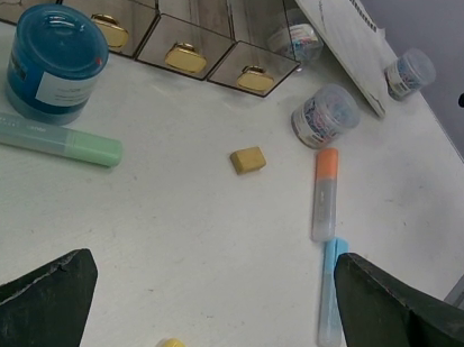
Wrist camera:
To tap the blue-lidded jar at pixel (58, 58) on the edge nearest to the gripper, which edge should the gripper aim for, left or right as seen by the camera?
1: right
2: left
Answer: 1: right
Suppose a hand presses on the camera-view right side of the blue-lidded jar and shoves it sideways; will the blue-lidded jar go away from the gripper or toward the gripper?
1: away from the gripper
2: toward the gripper
Answer: 1: away from the gripper
